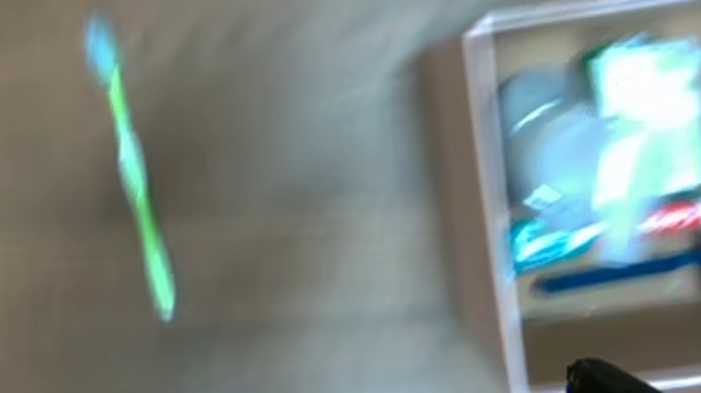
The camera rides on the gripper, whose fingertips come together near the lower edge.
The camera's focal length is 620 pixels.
Which is the closer one to the gripper tips, the toothbrush at [133, 189] or the container at [473, 229]? The container
